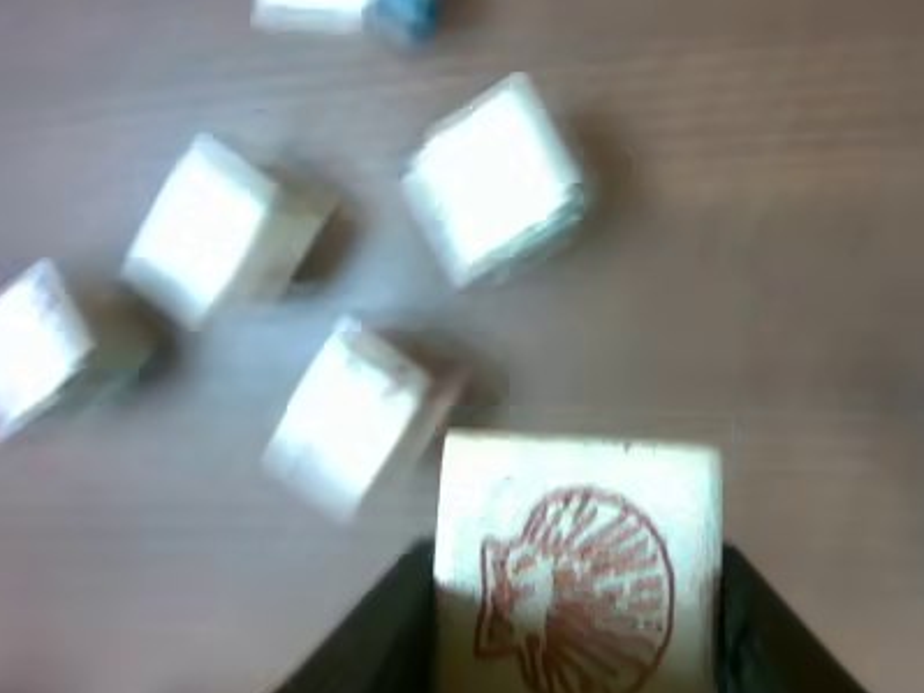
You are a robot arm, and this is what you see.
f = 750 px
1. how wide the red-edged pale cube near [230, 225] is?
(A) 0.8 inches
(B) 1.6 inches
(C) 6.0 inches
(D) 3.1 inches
(B) 1.6 inches
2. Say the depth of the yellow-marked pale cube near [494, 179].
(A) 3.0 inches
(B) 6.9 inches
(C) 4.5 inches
(B) 6.9 inches
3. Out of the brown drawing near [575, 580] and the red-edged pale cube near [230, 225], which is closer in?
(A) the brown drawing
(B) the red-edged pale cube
(A) the brown drawing
